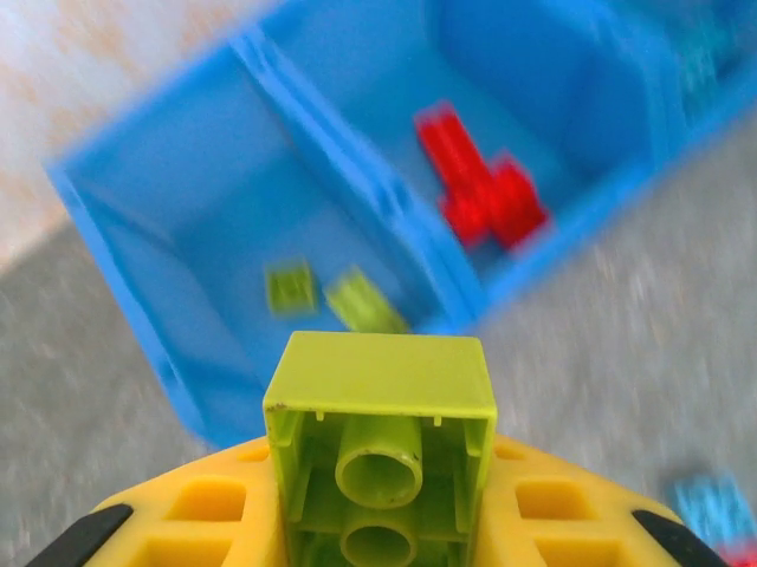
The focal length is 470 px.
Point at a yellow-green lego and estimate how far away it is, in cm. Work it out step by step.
Pixel: (380, 440)
Endpoints: (272, 449), (491, 449)
Size in pixels = 491 - 272 = 219 px
True size ≈ 3.0 cm
Depth = focal length × true size / size in pixels = 470 × 3.0 / 219 = 6.4 cm
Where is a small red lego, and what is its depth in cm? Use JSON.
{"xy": [487, 201], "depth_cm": 32.8}
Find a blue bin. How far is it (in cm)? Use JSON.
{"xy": [275, 156], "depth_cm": 39.2}
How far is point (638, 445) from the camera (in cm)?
28.5
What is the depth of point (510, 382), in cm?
31.1
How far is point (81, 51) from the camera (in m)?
0.36
